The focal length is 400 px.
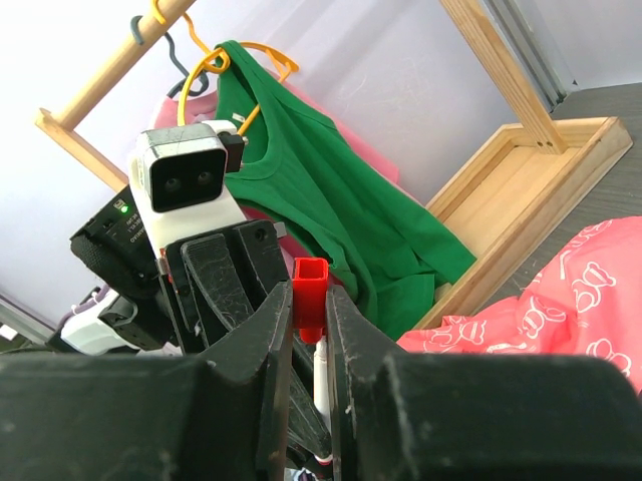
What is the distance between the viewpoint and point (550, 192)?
0.55m

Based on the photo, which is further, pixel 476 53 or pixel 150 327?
pixel 476 53

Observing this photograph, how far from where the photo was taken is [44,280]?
689 mm

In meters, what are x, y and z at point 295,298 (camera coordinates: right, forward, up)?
(-0.007, 0.132, -0.018)

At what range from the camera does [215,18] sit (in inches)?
25.43

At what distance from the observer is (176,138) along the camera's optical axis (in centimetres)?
20.3

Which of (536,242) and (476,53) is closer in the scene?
(536,242)

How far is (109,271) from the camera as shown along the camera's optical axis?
10.73 inches

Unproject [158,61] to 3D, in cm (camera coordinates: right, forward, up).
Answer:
(-26.1, 65.2, 30.6)

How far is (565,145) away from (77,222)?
834 mm

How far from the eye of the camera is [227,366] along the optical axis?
73 millimetres

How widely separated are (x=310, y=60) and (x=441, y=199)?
355 mm

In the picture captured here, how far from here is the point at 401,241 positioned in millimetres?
639

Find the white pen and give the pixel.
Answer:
[321,374]

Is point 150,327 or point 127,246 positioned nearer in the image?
point 127,246

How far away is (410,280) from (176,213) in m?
0.47

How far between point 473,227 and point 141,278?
22.58 inches

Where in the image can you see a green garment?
[331,200]

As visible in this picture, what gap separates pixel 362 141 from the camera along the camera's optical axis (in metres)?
0.70
